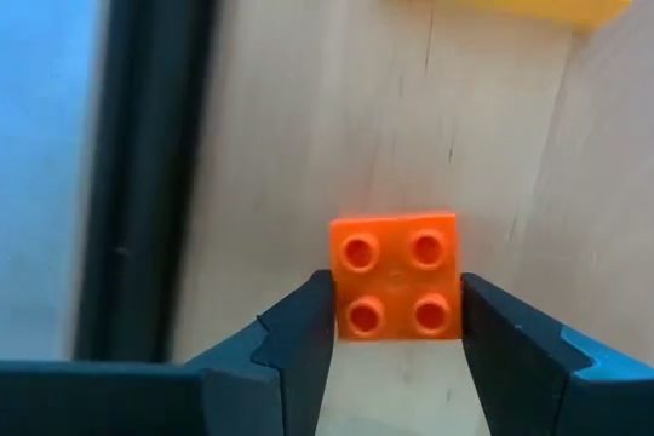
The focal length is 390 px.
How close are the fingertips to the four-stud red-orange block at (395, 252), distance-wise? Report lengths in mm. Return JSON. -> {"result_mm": 17}
